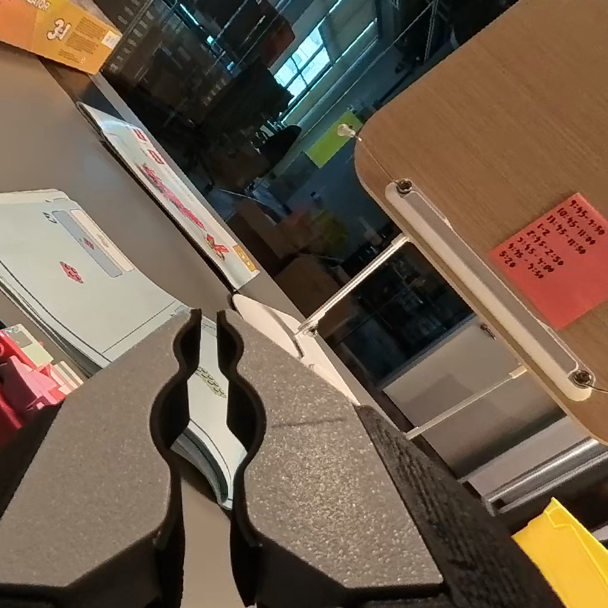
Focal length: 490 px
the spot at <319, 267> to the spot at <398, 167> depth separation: 251.9 centimeters
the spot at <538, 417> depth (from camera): 402.5 centimeters
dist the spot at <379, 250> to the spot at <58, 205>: 446.4 centimeters
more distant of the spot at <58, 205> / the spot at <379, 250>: the spot at <379, 250>
